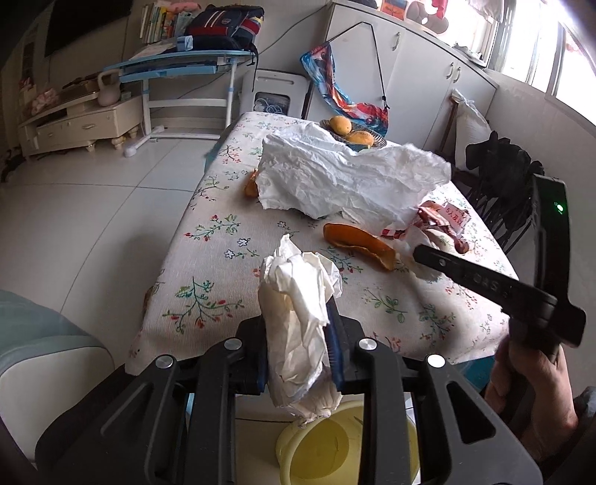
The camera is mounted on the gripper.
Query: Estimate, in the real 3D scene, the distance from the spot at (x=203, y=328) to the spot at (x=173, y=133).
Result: 157.3 cm
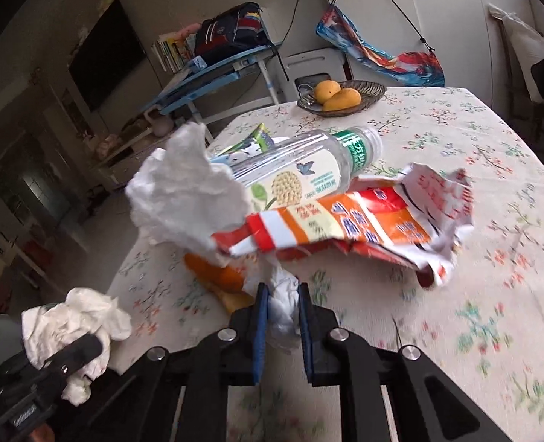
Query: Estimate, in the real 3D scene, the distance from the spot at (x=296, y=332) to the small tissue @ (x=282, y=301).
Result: 1.8 cm
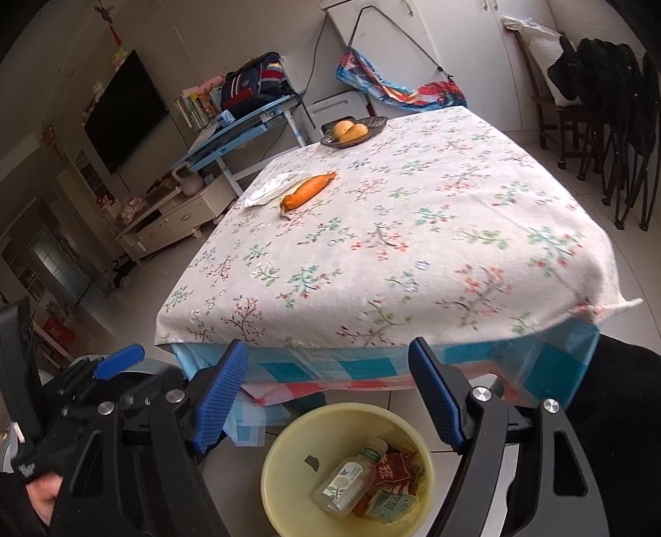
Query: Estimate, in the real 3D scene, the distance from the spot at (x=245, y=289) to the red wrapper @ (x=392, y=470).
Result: 39.8 cm
